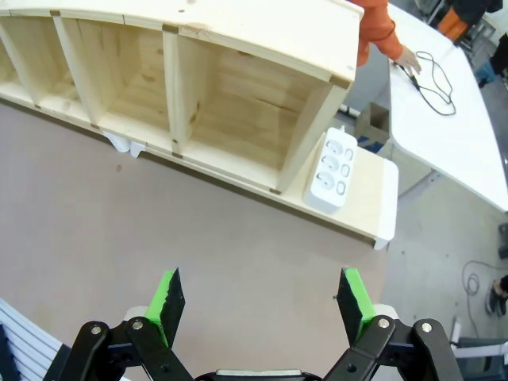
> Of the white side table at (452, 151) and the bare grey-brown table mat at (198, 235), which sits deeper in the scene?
white side table
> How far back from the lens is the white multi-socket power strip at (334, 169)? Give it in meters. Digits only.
0.529
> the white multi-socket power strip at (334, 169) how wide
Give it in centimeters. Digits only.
7.4
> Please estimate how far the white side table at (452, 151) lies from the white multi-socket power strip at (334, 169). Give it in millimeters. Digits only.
592
